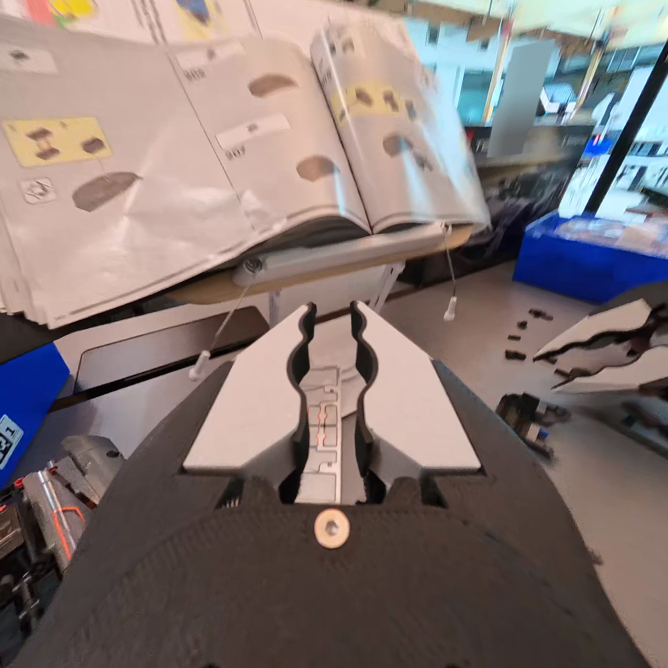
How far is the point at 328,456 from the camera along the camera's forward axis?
27.1 centimetres

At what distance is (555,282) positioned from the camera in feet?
1.713

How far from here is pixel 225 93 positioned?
0.217m

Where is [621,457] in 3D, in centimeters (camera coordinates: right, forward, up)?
(27.5, 26.7, -11.8)

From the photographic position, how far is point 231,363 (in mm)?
93

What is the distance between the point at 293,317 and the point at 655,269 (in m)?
0.583

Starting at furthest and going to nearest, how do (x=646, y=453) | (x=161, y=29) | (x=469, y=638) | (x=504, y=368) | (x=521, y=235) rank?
(x=521, y=235), (x=504, y=368), (x=646, y=453), (x=161, y=29), (x=469, y=638)

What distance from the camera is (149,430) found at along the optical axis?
0.299 metres

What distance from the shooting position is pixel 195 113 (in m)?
0.211

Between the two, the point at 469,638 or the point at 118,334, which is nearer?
the point at 469,638

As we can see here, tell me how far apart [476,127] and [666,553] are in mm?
519

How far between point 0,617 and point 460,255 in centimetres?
66.1

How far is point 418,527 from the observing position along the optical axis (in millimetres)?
49

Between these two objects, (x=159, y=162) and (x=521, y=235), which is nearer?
(x=159, y=162)

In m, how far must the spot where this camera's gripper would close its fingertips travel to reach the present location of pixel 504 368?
0.315

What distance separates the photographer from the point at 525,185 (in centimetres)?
53.7

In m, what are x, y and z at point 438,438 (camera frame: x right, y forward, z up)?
(0.026, 0.069, -0.026)

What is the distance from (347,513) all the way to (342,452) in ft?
0.790

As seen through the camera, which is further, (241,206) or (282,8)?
(282,8)

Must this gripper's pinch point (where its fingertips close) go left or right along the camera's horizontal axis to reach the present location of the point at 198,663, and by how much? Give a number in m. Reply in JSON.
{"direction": "left", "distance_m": 0.018}

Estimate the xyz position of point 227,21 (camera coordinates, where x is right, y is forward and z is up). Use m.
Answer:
(-0.099, 0.258, 0.288)

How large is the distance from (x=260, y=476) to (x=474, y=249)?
0.620 meters

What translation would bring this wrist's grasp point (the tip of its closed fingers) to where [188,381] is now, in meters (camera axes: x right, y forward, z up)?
(-0.185, 0.204, -0.075)

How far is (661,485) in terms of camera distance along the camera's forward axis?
0.246 metres

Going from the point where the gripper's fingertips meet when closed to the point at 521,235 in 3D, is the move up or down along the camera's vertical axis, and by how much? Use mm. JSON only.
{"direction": "up", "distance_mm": 204}

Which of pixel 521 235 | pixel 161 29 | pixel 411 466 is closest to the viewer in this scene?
pixel 411 466

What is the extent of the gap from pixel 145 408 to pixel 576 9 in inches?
303.10
